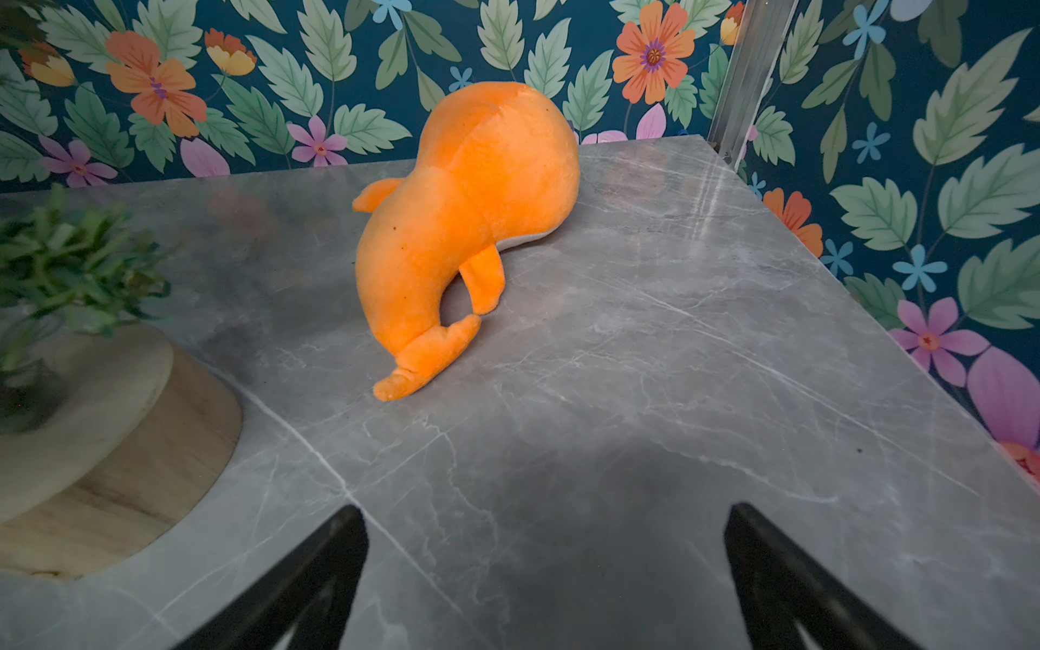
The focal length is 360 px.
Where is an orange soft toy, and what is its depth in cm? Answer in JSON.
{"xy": [485, 195], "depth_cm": 22.9}
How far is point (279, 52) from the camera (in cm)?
33.7
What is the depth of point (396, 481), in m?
0.18
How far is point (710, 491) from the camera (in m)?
0.17
